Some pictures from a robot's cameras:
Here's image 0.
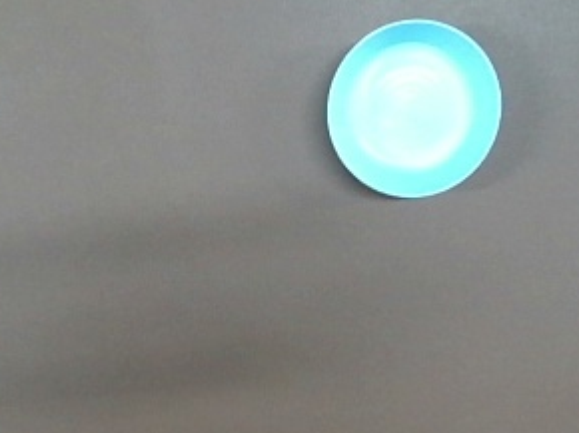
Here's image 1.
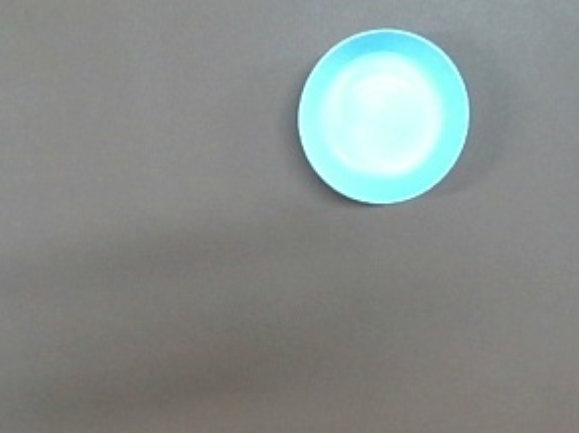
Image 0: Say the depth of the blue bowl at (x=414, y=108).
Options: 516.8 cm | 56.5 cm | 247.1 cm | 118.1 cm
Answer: 56.5 cm
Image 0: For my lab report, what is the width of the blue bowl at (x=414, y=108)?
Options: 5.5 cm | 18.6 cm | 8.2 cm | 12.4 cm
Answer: 12.4 cm
